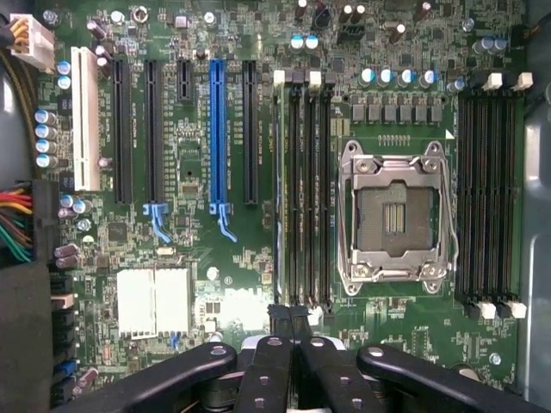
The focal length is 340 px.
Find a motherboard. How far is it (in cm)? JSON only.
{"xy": [251, 155], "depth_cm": 21.9}
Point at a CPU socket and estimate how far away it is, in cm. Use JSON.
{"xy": [397, 232], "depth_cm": 22.6}
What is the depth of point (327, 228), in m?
0.224
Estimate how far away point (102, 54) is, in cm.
20.4
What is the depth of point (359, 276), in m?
0.224
